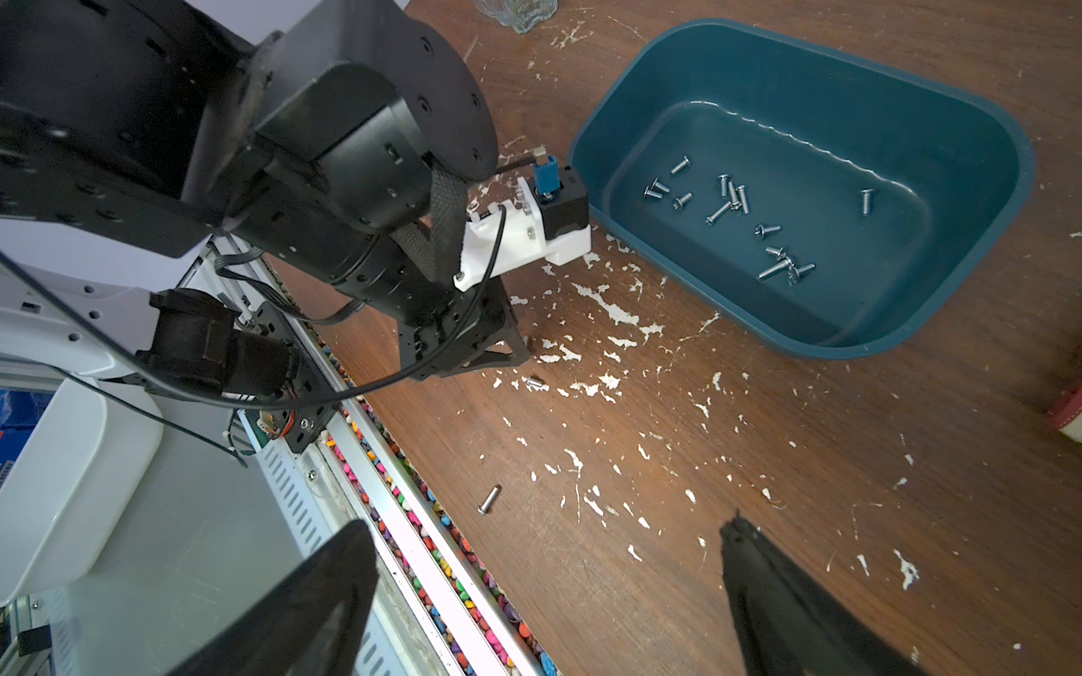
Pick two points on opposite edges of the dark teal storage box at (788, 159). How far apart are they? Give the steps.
Physical span: about 24.6 cm
Opposite edges: (639, 55), (962, 280)
Span in the image = sqrt((962 - 639)^2 + (280 - 55)^2) = 394 px
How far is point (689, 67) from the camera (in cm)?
31.1
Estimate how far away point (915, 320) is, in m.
0.190
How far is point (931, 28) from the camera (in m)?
0.284
